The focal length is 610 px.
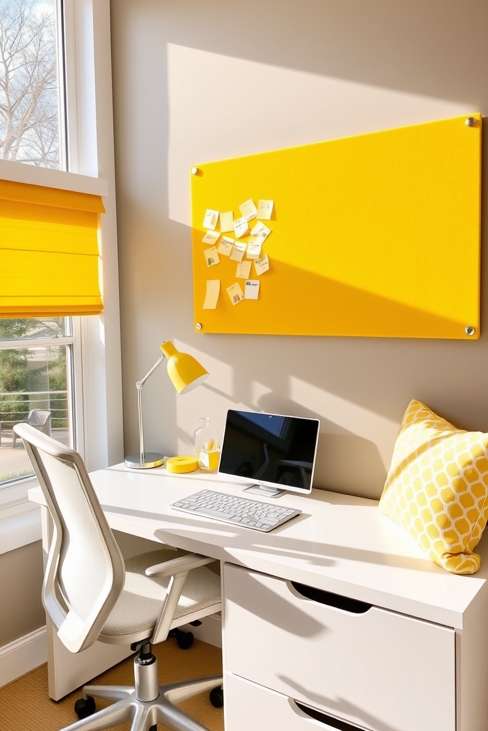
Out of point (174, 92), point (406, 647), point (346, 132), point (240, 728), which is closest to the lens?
point (406, 647)

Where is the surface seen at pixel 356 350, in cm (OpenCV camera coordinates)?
(37, -5, 203)

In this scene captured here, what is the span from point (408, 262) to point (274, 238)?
1.64 feet

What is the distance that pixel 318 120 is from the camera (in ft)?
6.70

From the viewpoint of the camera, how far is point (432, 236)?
1.82 m

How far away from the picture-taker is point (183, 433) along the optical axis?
2510mm

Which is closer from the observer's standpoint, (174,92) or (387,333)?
(387,333)

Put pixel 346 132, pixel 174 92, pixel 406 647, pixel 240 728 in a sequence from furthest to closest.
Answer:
pixel 174 92 → pixel 346 132 → pixel 240 728 → pixel 406 647

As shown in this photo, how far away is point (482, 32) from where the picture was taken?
1.71m

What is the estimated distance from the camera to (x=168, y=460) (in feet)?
7.75

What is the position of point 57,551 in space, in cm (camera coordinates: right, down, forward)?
(-56, 55, 185)

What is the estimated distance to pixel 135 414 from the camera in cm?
266

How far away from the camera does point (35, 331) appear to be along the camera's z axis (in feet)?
8.03

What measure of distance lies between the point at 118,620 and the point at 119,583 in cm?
23

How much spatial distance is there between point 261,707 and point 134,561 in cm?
65

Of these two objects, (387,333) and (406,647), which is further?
(387,333)

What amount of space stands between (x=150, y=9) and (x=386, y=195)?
4.40 feet

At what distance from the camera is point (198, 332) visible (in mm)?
2400

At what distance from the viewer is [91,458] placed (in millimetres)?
2665

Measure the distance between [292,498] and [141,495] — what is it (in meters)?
0.50

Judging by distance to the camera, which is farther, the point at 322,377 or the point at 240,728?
the point at 322,377

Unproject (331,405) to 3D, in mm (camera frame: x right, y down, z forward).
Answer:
(299, 135, 2095)

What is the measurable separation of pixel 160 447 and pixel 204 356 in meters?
0.47
